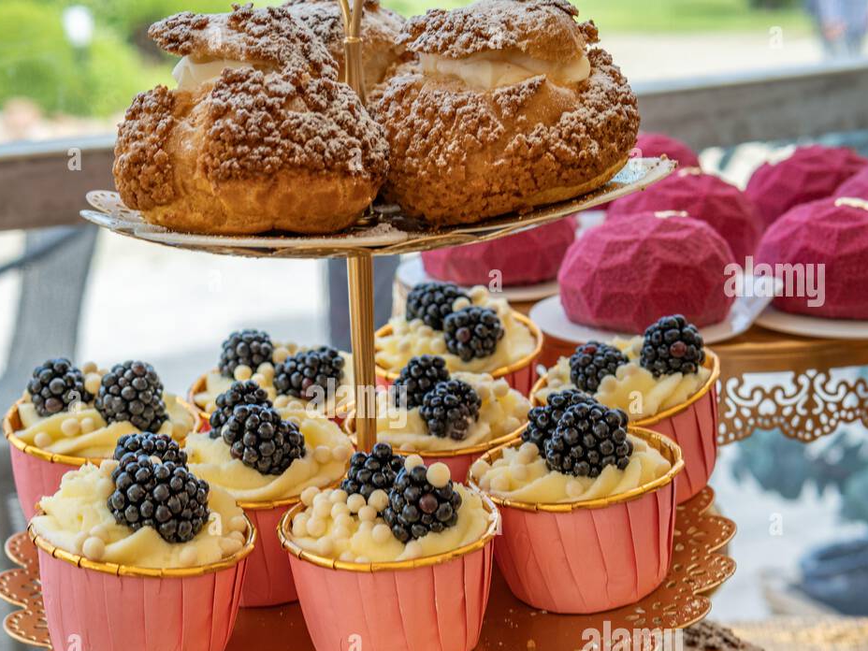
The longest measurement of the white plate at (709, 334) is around 10.1 centimeters.
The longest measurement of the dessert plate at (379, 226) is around 17.8 centimeters.
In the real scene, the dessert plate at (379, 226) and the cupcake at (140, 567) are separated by 13.3 centimeters, point to point.
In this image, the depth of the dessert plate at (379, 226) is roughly 60.2 centimeters.
